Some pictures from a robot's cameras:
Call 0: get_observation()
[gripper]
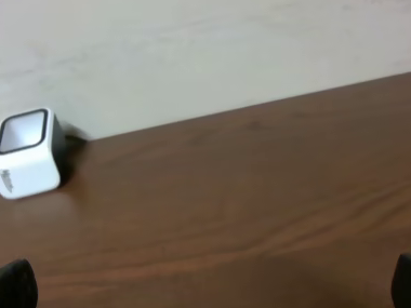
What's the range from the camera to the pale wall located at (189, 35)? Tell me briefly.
Maybe 546 millimetres.
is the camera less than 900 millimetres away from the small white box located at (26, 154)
yes
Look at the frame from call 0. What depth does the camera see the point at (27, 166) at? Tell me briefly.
470 millimetres or so.
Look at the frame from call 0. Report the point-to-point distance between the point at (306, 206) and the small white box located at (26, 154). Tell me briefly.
~368 millimetres
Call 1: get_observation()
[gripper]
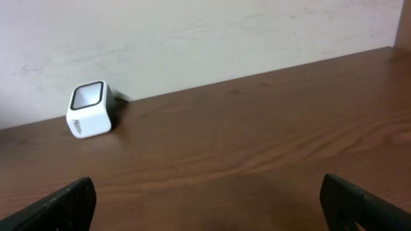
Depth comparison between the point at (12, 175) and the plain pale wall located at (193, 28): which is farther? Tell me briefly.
The plain pale wall located at (193, 28), I'd say.
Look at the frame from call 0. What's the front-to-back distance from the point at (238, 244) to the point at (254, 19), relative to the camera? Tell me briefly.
About 213 millimetres.
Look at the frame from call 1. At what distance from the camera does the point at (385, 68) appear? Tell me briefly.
The point at (385, 68) sits about 492 millimetres away.
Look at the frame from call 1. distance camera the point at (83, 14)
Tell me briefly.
Roughly 500 millimetres.
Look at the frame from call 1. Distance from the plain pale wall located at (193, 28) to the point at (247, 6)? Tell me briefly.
roughly 137 millimetres
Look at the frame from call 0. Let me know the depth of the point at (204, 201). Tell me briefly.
Close to 397 millimetres.
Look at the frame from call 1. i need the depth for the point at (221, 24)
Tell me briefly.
Roughly 534 millimetres from the viewpoint.
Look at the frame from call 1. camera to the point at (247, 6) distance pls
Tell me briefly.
Somewhere near 519 millimetres.
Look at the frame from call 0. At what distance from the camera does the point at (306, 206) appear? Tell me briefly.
Roughly 353 millimetres from the viewpoint.
